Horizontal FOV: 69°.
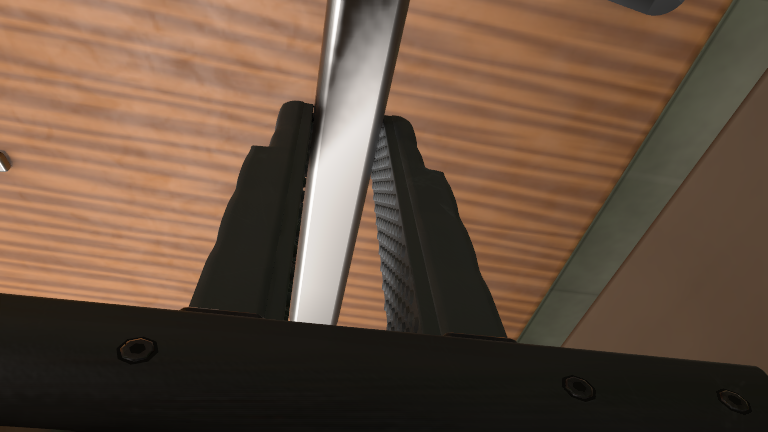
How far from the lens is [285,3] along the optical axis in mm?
532

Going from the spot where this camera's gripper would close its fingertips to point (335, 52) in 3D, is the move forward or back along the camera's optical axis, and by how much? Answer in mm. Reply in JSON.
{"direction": "back", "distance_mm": 34}

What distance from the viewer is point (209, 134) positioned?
63.6cm

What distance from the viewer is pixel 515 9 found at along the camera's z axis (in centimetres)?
53.9

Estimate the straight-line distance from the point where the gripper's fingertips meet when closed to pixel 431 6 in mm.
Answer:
377

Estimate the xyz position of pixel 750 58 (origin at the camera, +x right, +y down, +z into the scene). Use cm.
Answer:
(99.8, -42.9, 152.8)

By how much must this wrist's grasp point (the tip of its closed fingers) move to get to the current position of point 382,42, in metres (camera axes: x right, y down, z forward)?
(0.014, -0.024, -0.036)

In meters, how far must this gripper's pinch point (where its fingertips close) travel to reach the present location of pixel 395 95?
0.41

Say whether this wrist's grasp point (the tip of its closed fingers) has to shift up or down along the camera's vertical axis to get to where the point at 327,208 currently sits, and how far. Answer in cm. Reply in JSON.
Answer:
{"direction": "down", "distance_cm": 2.5}

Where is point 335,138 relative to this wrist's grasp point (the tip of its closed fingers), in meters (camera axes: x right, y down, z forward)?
(-0.002, 0.001, -0.012)

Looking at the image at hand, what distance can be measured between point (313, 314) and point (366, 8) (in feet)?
0.50

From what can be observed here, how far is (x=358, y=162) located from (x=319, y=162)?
0.046ft

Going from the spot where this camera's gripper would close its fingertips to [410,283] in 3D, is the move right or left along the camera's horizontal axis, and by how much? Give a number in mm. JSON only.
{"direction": "right", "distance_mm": 20}

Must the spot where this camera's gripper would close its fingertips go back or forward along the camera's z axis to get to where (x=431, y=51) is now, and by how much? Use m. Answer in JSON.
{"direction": "forward", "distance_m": 0.362}

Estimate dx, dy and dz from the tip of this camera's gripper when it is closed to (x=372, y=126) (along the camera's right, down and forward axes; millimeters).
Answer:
(11, -3, -15)

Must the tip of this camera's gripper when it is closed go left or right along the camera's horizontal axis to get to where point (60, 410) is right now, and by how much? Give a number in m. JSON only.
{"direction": "left", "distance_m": 0.020}

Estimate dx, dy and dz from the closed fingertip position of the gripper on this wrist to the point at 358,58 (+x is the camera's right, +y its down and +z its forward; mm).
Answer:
(7, -21, -33)

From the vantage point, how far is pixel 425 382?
73 mm

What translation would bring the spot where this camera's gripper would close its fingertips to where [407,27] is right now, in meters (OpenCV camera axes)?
(0.038, -0.157, 0.344)
